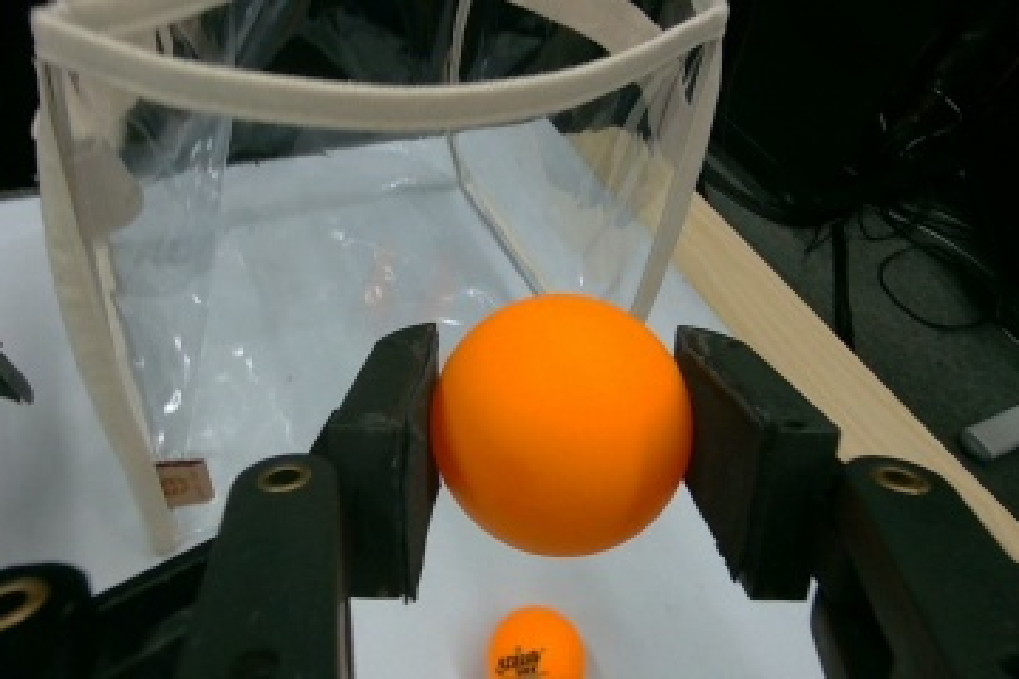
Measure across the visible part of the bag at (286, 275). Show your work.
True span ≈ 23.5 cm
Opposite edges: (55, 275), (663, 275)
Span in the image = 663 - 55 = 608 px
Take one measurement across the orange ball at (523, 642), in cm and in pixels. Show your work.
True span ≈ 3.5 cm
Opposite edges: (491, 642), (581, 642)
Span in the image = 581 - 491 = 90 px
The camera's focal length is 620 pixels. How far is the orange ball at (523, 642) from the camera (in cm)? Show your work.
Depth = focal length × true span / span in the image = 620 × 3.5 / 90 = 24.1 cm
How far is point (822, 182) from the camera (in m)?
1.505
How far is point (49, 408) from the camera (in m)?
0.302
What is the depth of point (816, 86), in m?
1.388
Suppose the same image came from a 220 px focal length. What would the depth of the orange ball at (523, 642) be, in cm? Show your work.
Depth = focal length × true span / span in the image = 220 × 3.5 / 90 = 8.6 cm
